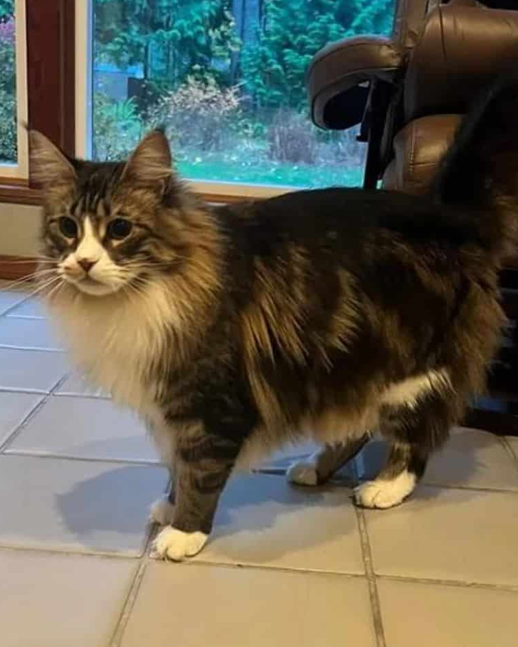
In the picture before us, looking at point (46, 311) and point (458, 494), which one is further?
point (458, 494)

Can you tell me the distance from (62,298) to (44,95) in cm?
176

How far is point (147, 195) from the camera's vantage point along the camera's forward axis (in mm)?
1186

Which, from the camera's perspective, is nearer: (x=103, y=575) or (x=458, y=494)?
(x=103, y=575)

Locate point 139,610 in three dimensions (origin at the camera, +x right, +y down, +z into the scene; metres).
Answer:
(-0.15, 0.37, 1.10)

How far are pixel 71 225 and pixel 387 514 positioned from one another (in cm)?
68

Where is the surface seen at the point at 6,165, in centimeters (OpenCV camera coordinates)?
(-85, -53, 293)

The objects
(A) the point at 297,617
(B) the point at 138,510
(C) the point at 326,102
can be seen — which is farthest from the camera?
(C) the point at 326,102

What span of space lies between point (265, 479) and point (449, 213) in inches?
22.1

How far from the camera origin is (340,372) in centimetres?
132

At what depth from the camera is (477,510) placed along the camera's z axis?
144 centimetres

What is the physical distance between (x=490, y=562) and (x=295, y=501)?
336mm

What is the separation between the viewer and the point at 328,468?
4.98ft

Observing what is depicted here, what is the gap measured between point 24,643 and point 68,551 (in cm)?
22

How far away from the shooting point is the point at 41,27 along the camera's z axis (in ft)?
9.01

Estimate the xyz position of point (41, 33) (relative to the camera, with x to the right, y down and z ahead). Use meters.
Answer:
(-0.69, -0.92, 2.75)

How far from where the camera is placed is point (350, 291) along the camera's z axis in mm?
1305

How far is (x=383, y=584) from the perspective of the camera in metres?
1.19

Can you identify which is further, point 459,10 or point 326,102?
point 326,102

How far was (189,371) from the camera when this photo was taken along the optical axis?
3.91 ft

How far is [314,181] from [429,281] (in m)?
1.79

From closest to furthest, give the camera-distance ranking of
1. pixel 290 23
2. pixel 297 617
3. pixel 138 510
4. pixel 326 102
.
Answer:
pixel 297 617, pixel 138 510, pixel 326 102, pixel 290 23

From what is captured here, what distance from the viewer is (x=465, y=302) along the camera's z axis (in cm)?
137
